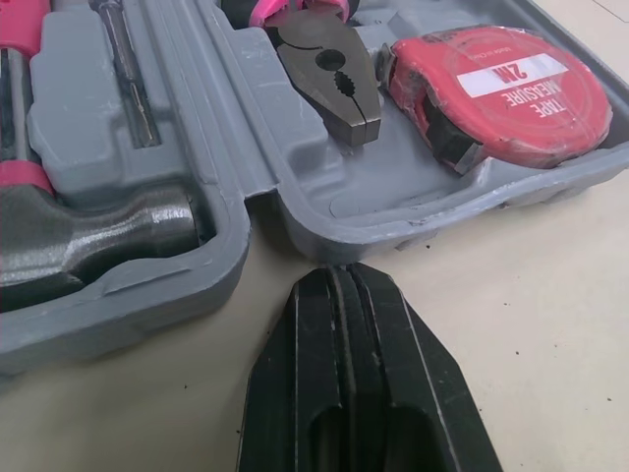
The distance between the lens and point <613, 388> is 9.3 cm.
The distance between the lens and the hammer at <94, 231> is 8.0 cm.
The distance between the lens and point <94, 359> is 8.3 cm.
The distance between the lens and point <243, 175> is 8.8 cm.
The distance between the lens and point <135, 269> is 7.5 cm.
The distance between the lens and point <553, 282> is 10.6 cm.
